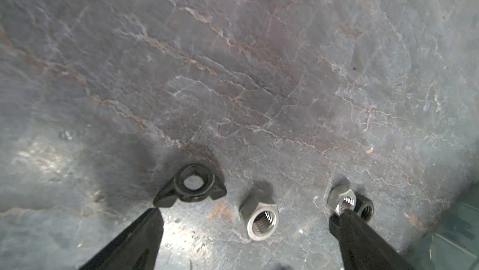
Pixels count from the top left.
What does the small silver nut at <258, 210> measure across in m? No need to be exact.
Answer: 0.02 m
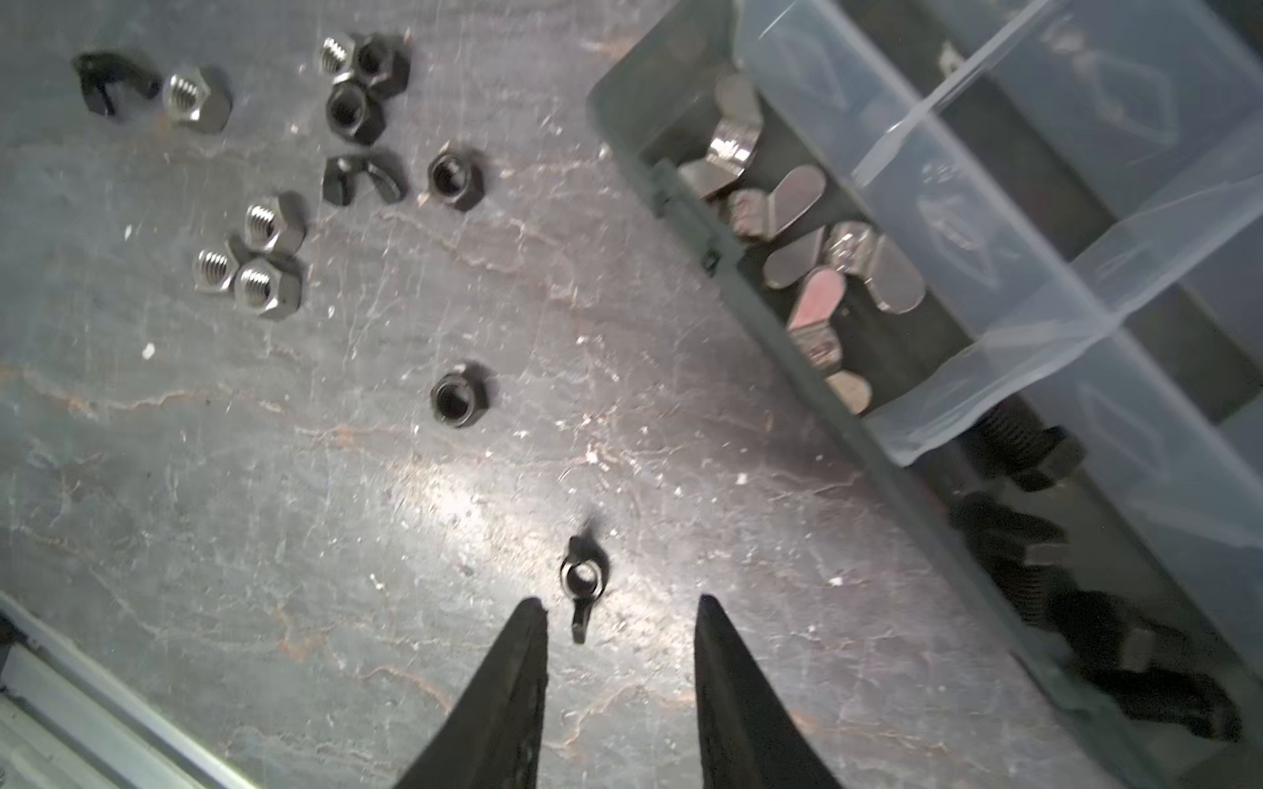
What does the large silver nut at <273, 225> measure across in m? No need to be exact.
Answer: 0.03 m
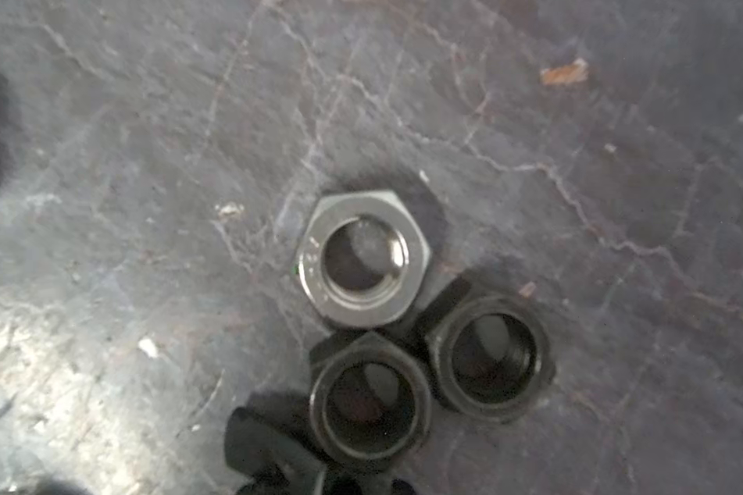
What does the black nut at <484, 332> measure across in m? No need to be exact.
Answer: 0.02 m
